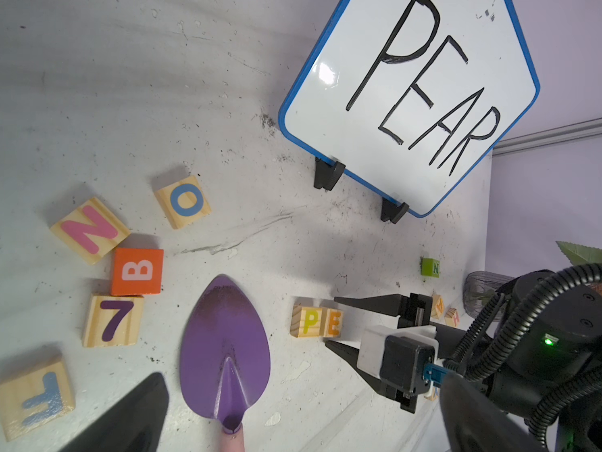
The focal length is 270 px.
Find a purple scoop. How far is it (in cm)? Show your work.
Pixel: (226, 354)
Edges: (184, 330), (269, 375)
Span in pixels = √((269 − 184)² + (375 − 330)²) = 96 px
Real span ≈ 7.8 cm
Depth = focal length × real span ÷ span in pixels = 270 × 7.8 ÷ 96 = 21.9 cm
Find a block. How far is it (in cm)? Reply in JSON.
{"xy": [92, 230], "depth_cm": 17.0}
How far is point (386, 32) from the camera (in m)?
0.237
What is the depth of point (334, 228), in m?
0.336
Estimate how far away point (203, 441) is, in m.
0.226
